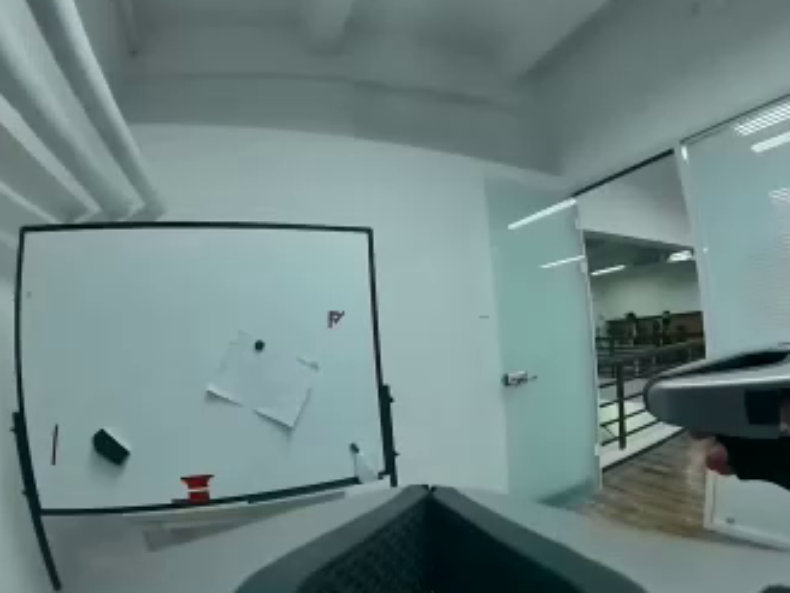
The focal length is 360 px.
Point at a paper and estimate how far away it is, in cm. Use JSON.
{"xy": [263, 379], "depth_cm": 108.2}
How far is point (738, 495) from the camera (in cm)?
159.0
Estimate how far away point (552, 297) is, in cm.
252.9
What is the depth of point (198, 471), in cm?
95.9
